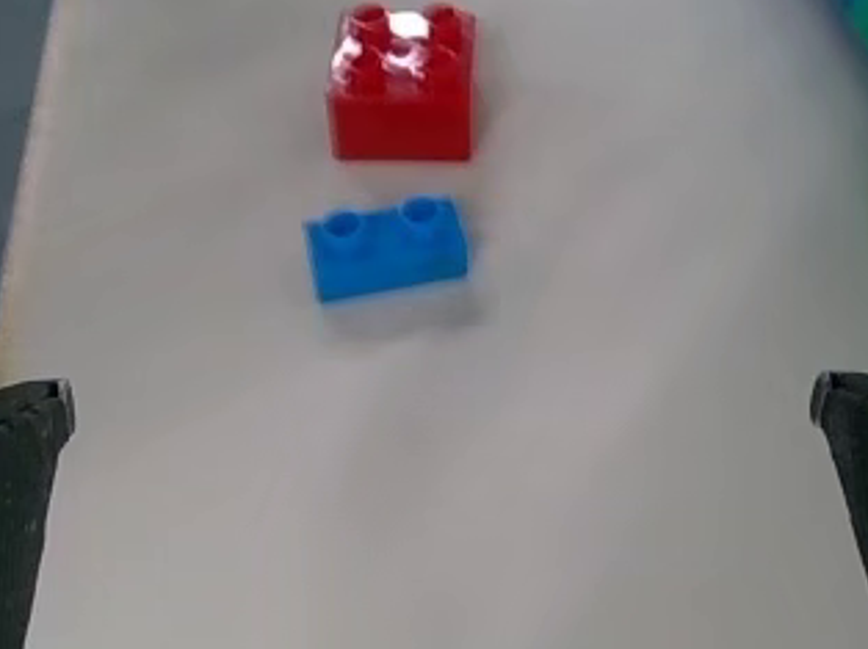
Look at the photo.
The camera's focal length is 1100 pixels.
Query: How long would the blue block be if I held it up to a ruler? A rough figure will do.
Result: Around 3 centimetres
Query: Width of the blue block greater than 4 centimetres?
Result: No
